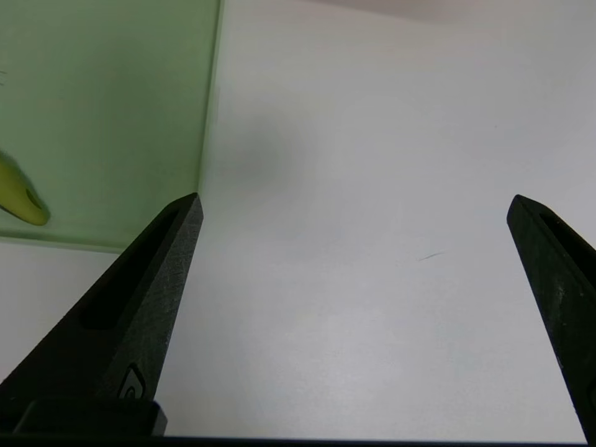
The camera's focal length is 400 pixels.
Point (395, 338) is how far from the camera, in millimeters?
It's 335 millimeters away.

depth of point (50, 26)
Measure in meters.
Looks like 0.319 meters.

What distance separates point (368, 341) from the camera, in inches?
The depth is 13.1 inches.

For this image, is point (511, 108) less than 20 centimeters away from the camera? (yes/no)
No

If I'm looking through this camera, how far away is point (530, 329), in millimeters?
Approximately 347 millimeters.

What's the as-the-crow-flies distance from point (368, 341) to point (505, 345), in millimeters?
Approximately 125 millimeters.

